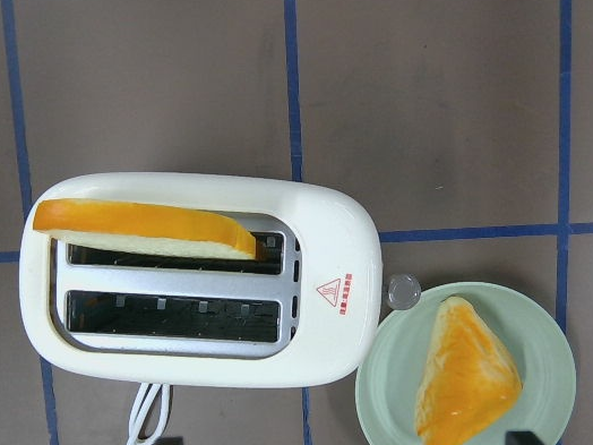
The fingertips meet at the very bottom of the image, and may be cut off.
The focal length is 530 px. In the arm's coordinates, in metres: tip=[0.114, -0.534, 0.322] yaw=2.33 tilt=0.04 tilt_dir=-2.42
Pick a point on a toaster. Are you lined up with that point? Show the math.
Toaster: at (285, 319)
Where the gripper would land: (322, 330)
Error right in the image: about -0.022 m
Error up in the image: about 0.006 m
Image right, in the arm's axes = (cos(yaw), sin(yaw)) = (cos(2.33), sin(2.33)) = (-0.688, 0.725)
Image up, in the arm's axes = (-sin(yaw), cos(yaw)) = (-0.725, -0.688)
Move = error right * image right + error up * image up = -0.022 * (-0.688, 0.725) + 0.006 * (-0.725, -0.688) = (0.011, -0.020) m
Goal = tip + move = (0.114, -0.534) + (0.011, -0.020) = (0.125, -0.554) m
Length of the move = sqrt(0.011^2 + (-0.020)^2) = 0.023 m
Lined up (within 0.02 m)? 0.023 >= 0.02, so no
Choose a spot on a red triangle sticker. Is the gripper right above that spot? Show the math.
Red triangle sticker: at (328, 291)
Where the gripper would land: (322, 330)
Error right in the image: about 0.004 m
Error up in the image: about 0.023 m
Image right, in the arm's axes = (cos(yaw), sin(yaw)) = (cos(2.33), sin(2.33)) = (-0.688, 0.725)
Image up, in the arm's axes = (-sin(yaw), cos(yaw)) = (-0.725, -0.688)
Move = error right * image right + error up * image up = 0.004 * (-0.688, 0.725) + 0.023 * (-0.725, -0.688) = (-0.019, -0.013) m
Goal = tip + move = (0.114, -0.534) + (-0.019, -0.013) = (0.095, -0.547) m
Length of the move = sqrt((-0.019)^2 + (-0.013)^2) = 0.023 m
Lined up (within 0.02 m)? 0.023 >= 0.02, so no
